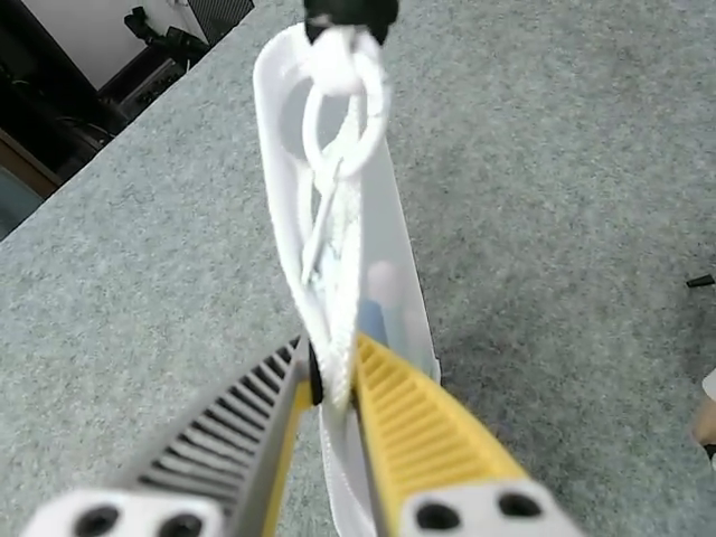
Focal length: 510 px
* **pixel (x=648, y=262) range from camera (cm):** 31.1
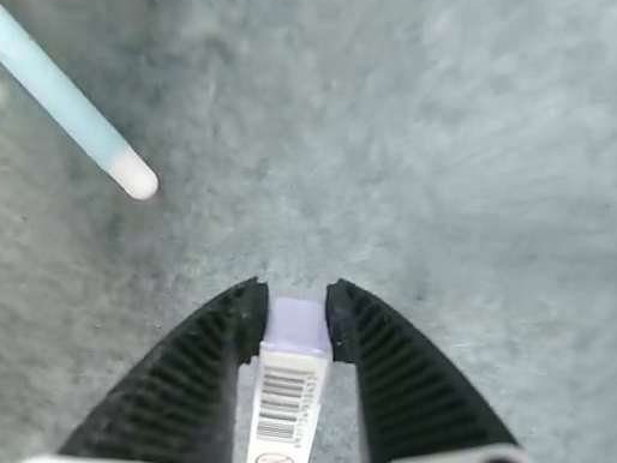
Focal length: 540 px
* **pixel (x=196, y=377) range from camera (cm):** 10.0
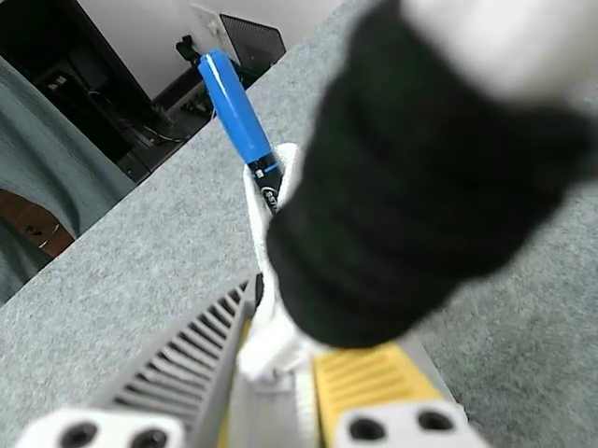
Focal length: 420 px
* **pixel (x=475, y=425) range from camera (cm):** 26.2
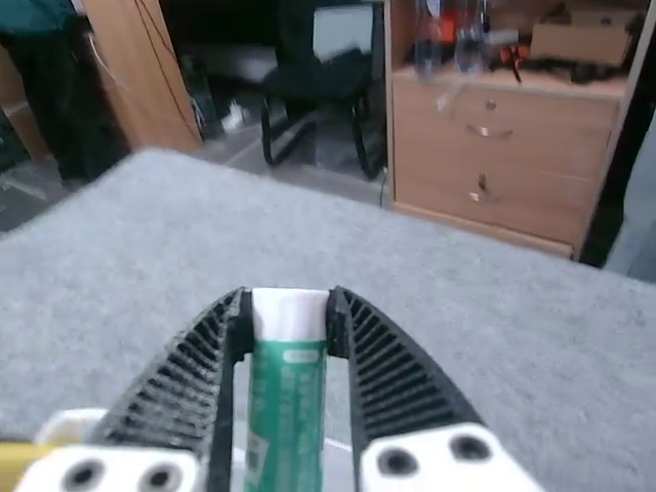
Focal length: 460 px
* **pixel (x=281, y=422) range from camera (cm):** 12.6
